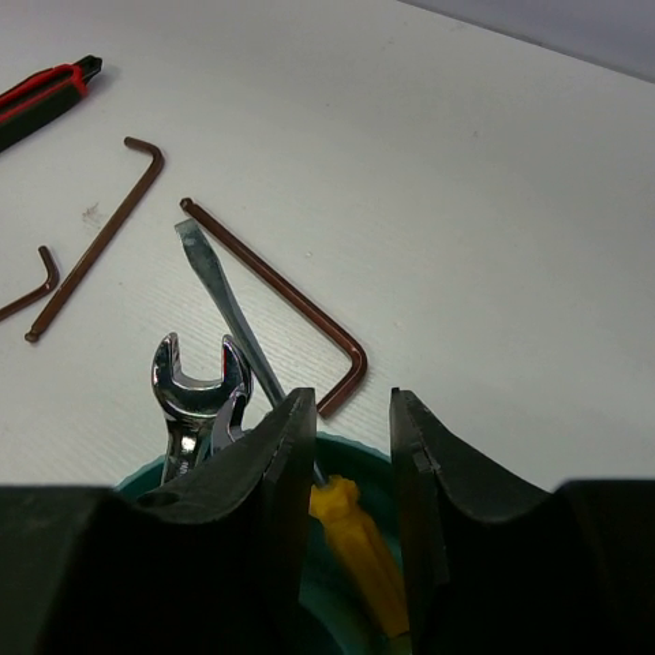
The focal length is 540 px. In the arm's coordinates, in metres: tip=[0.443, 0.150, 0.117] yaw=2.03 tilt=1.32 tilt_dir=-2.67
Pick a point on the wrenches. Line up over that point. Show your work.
Wrenches: pixel (198, 396)
Where the gripper would land: (367, 478)
Offset right in the picture: about -0.043 m
Offset up in the picture: about 0.001 m
Picture right, in the arm's axes = (cos(yaw), sin(yaw)) = (cos(2.03), sin(2.03)) = (-0.443, 0.896)
Picture up, in the arm's axes = (-sin(yaw), cos(yaw)) = (-0.896, -0.443)
Move = offset right * picture right + offset up * picture up = -0.043 * (-0.443, 0.896) + 0.001 * (-0.896, -0.443) = (0.018, -0.039) m
Target = tip + move = (0.443, 0.150) + (0.018, -0.039) = (0.461, 0.111) m
Length of the move = sqrt(0.018^2 + (-0.039)^2) = 0.043 m
Lined up before the move (within 0.02 m)? 0.043 >= 0.02, so no
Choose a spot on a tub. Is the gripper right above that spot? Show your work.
Tub: pixel (351, 452)
Where the gripper would land: (367, 478)
Offset right in the picture: about -0.002 m
Offset up in the picture: about -0.009 m (measured in the arm's xy plane; from this camera angle, the point appears above the landing spot)
Picture right, in the arm's axes = (cos(yaw), sin(yaw)) = (cos(2.03), sin(2.03)) = (-0.443, 0.896)
Picture up, in the arm's axes = (-sin(yaw), cos(yaw)) = (-0.896, -0.443)
Move = offset right * picture right + offset up * picture up = -0.002 * (-0.443, 0.896) + (-0.009) * (-0.896, -0.443) = (0.009, 0.002) m
Target = tip + move = (0.443, 0.150) + (0.009, 0.002) = (0.452, 0.152) m
Length of the move = sqrt(0.009^2 + 0.002^2) = 0.009 m
Lined up (within 0.02 m)? 0.009 < 0.02, so yes
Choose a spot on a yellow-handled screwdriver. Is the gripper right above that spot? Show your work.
Yellow-handled screwdriver: pixel (355, 547)
Where the gripper would land: (367, 478)
Offset right in the picture: about 0.000 m
Offset up in the picture: about -0.037 m
Picture right, in the arm's axes = (cos(yaw), sin(yaw)) = (cos(2.03), sin(2.03)) = (-0.443, 0.896)
Picture up, in the arm's axes = (-sin(yaw), cos(yaw)) = (-0.896, -0.443)
Move = offset right * picture right + offset up * picture up = 0.000 * (-0.443, 0.896) + (-0.037) * (-0.896, -0.443) = (0.033, 0.016) m
Target = tip + move = (0.443, 0.150) + (0.033, 0.016) = (0.476, 0.166) m
Length of the move = sqrt(0.033^2 + 0.016^2) = 0.037 m
Lined up (within 0.02 m)? 0.037 >= 0.02, so no
